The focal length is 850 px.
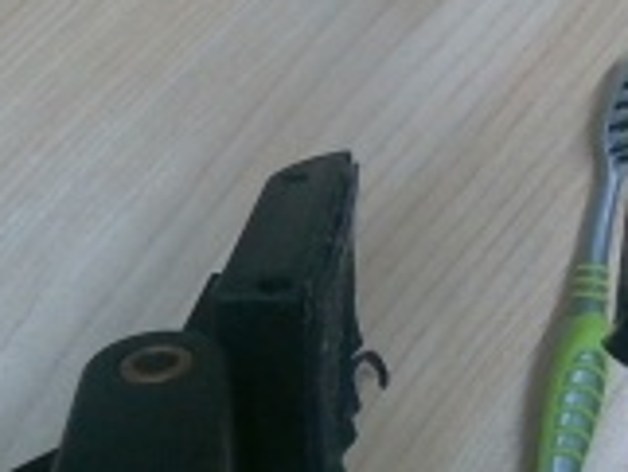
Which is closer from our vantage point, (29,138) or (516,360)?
(516,360)

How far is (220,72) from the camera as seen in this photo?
220mm

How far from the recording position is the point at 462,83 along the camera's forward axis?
21.4 centimetres

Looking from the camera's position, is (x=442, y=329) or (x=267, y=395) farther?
(x=442, y=329)

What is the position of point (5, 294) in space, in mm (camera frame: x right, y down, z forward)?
(-73, 14, 213)

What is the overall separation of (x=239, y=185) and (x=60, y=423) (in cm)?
6.9

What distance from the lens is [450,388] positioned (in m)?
0.199

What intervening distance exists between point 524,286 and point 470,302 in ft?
0.045

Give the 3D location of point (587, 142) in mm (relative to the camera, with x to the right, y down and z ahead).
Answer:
(69, -24, 208)

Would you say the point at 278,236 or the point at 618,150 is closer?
the point at 278,236

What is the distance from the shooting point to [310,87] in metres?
0.217

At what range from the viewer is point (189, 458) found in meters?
0.064

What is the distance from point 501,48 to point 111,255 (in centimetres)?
11.1

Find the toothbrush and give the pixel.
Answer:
(571, 376)

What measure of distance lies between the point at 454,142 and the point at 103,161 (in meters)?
0.088

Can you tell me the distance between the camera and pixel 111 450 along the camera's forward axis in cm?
6.5

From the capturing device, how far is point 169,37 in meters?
0.223

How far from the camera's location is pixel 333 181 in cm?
9.9
